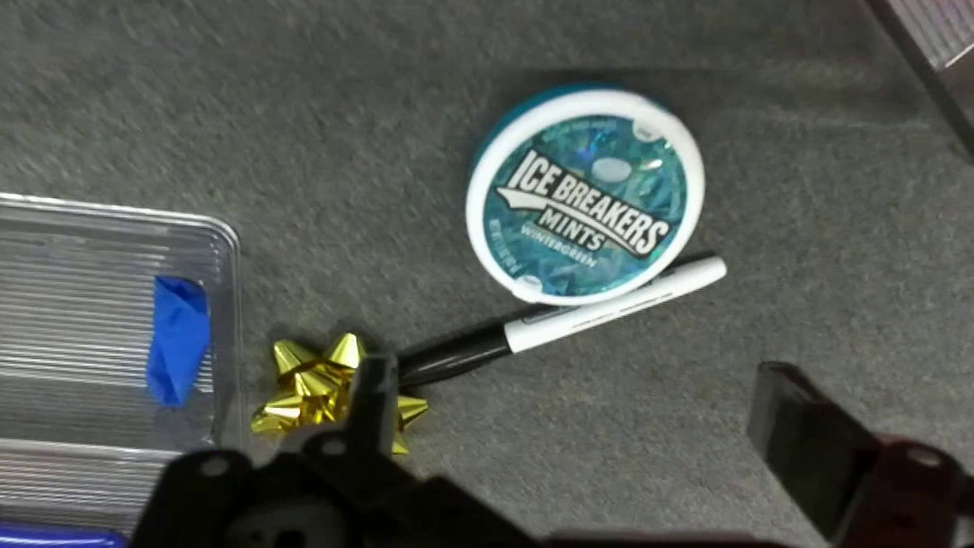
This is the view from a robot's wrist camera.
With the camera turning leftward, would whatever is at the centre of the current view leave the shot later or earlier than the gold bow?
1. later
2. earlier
2.
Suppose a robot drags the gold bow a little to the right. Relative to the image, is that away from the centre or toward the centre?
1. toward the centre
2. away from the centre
1.
